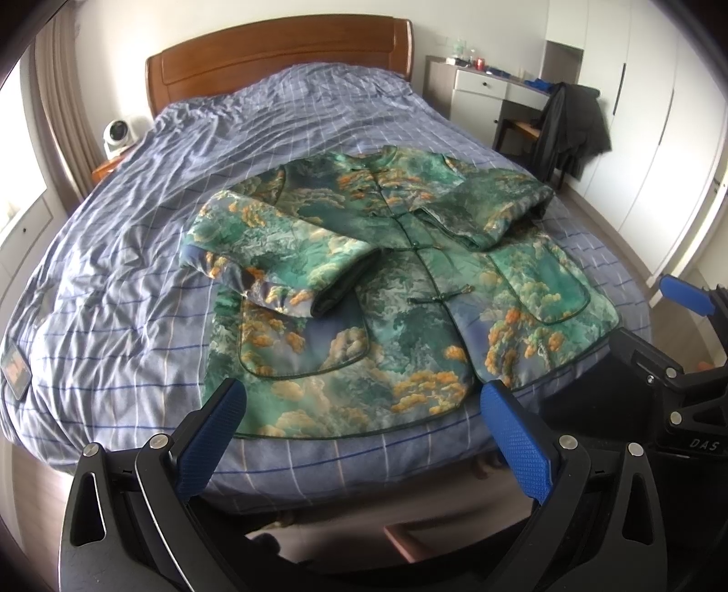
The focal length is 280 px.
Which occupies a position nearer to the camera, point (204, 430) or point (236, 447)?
point (204, 430)

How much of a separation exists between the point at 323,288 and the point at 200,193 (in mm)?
440

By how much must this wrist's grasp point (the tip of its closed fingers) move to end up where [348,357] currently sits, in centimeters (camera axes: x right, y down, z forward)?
(-1.3, 1.9, 14.2)

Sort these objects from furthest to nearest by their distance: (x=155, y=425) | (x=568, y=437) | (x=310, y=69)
(x=310, y=69), (x=155, y=425), (x=568, y=437)

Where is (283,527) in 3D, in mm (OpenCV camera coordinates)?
(-194, 549, 503)

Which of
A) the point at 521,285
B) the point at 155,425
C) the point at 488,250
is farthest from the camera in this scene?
the point at 488,250

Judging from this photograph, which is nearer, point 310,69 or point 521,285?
point 521,285

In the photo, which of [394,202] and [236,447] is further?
[394,202]

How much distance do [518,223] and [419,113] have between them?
2.891 feet

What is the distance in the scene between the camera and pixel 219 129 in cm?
88.8

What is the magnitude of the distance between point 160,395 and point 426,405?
0.958 ft

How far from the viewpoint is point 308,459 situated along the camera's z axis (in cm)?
24.4

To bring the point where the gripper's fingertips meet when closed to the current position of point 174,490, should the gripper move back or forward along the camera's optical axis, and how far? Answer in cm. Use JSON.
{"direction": "back", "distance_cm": 8.4}

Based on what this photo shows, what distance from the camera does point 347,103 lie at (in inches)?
43.26

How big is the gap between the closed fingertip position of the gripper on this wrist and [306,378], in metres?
0.14

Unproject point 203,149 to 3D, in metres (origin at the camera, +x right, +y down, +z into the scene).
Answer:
(-0.533, -0.512, 0.726)

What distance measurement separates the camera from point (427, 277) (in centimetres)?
34.3

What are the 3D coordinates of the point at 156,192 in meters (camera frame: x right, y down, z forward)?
(-0.534, -0.284, 0.541)

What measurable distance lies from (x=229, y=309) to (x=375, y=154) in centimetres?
52.0

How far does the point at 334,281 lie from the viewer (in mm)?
300

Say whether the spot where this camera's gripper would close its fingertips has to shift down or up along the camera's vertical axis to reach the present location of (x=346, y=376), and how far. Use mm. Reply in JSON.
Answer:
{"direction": "down", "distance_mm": 36}

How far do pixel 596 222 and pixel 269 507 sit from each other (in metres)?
2.45

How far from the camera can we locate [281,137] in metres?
0.75

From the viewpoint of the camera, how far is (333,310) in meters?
0.30

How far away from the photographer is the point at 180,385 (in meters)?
0.26

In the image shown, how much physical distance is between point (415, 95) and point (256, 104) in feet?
2.71

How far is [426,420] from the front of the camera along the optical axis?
0.25m
